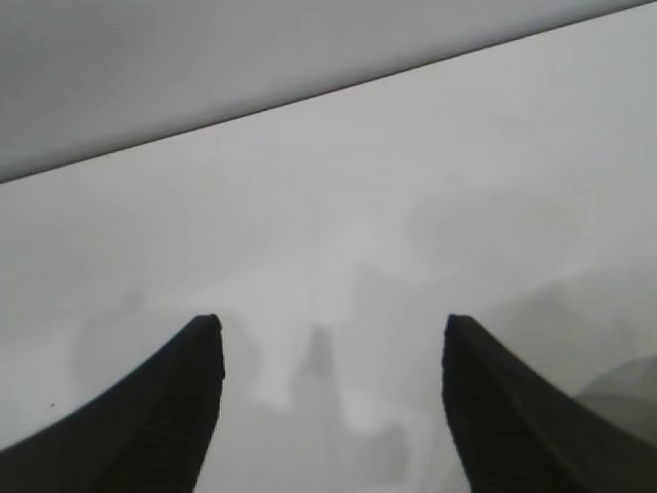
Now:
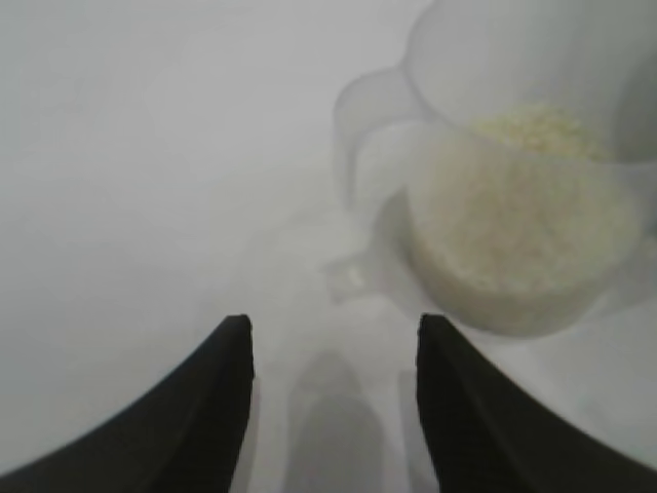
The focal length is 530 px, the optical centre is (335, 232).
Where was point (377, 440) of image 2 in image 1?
out of view
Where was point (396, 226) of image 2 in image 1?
out of view
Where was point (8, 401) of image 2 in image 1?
out of view
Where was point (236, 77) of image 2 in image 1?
hidden
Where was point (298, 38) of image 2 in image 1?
hidden
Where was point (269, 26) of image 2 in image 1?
hidden
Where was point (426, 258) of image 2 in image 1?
out of view
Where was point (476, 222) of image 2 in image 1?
out of view
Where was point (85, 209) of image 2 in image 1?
out of view
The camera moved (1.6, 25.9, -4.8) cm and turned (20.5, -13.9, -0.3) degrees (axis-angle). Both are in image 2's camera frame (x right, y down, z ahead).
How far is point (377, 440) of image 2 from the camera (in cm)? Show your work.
In image 1: out of view, so can't triangulate
Depth by eye ~ 14.2 cm
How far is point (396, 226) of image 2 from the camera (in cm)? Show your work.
In image 1: out of view, so can't triangulate
Depth by eye ~ 18.7 cm
